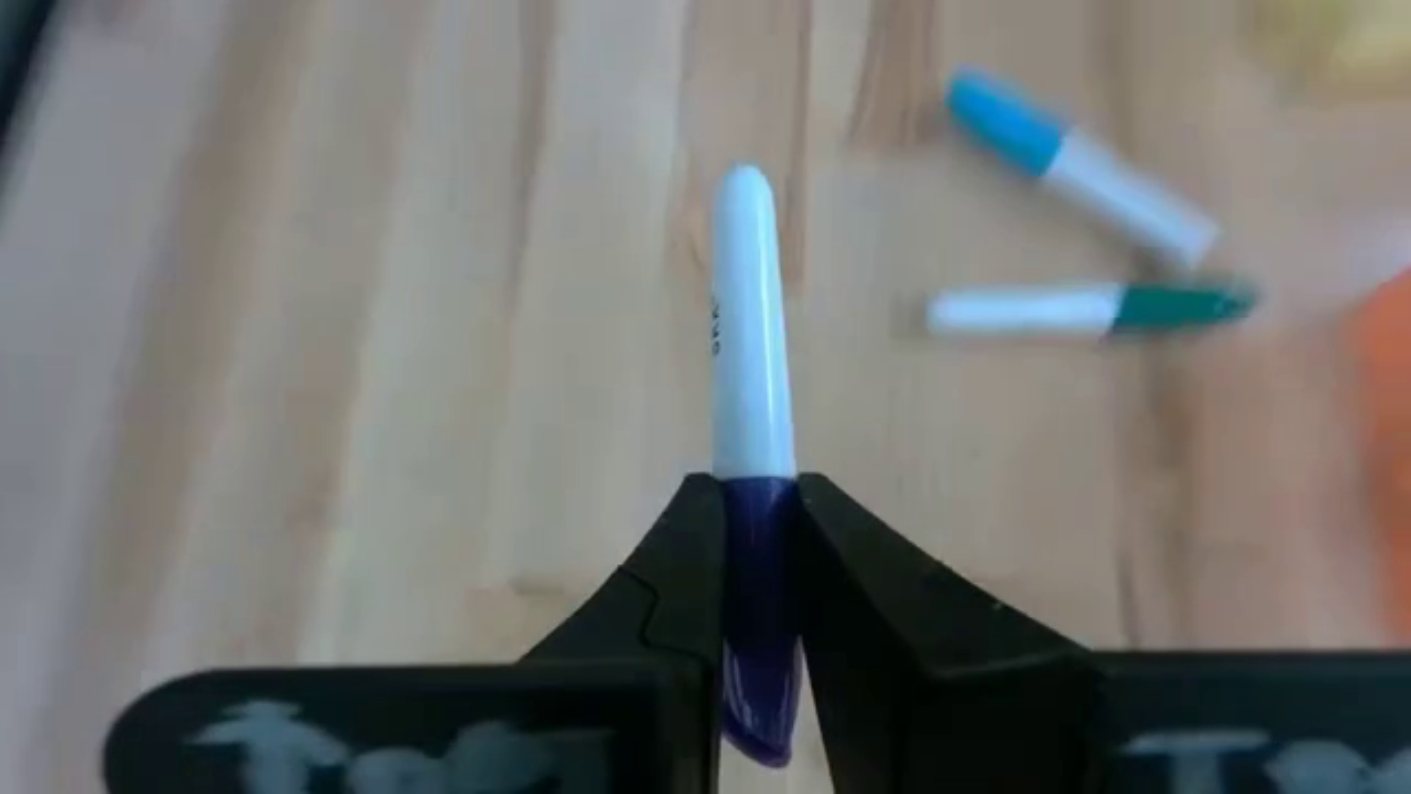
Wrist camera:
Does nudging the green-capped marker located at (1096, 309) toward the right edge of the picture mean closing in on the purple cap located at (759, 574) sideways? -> No.
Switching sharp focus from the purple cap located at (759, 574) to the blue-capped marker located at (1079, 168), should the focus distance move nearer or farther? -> Farther.
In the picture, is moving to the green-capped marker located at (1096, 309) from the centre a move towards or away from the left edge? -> Away from.
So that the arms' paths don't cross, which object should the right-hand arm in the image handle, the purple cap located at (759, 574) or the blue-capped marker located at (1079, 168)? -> The blue-capped marker.
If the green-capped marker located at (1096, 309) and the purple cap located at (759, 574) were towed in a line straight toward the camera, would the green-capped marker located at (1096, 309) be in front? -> No.
